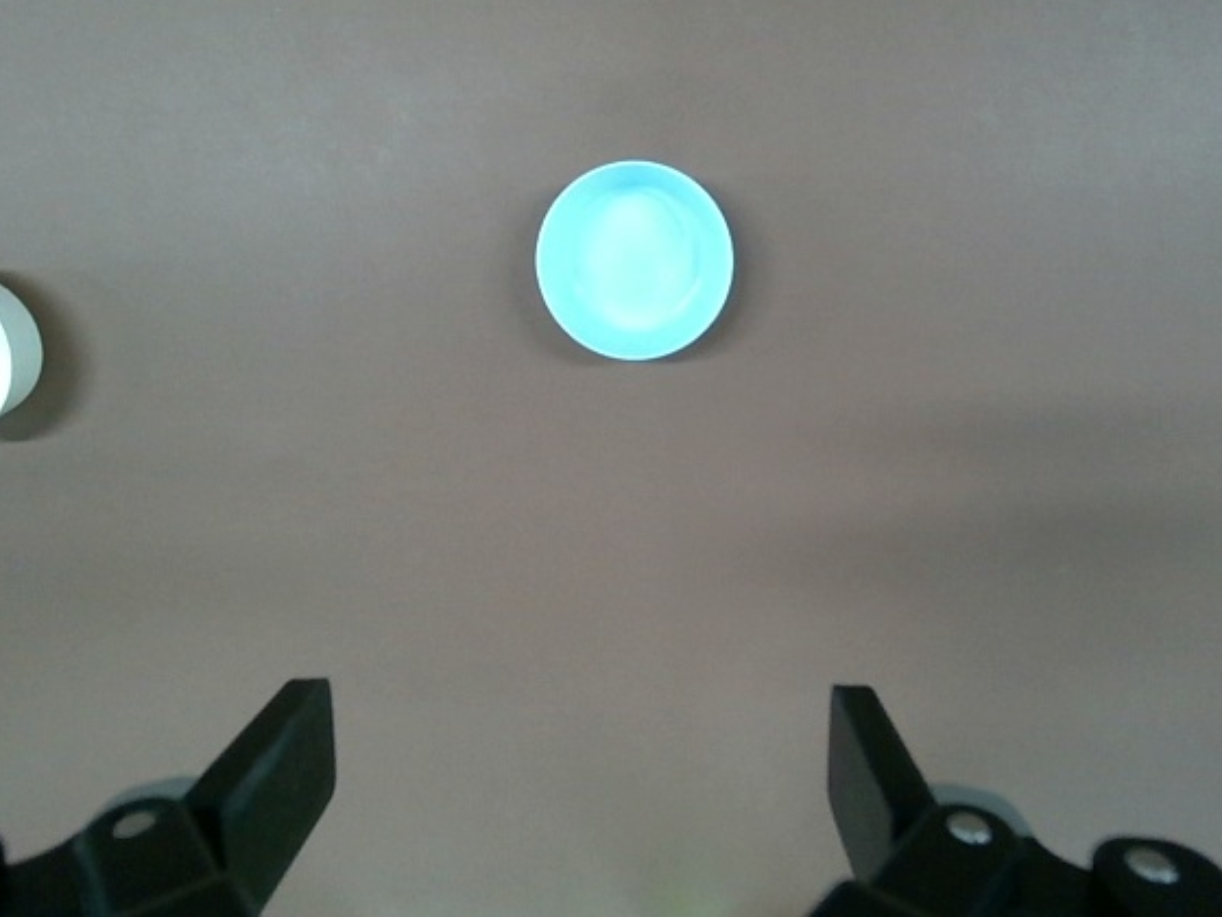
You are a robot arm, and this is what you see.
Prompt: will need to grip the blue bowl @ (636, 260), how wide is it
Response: 12.4 centimeters

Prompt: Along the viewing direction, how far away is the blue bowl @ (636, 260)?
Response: 55.2 centimeters

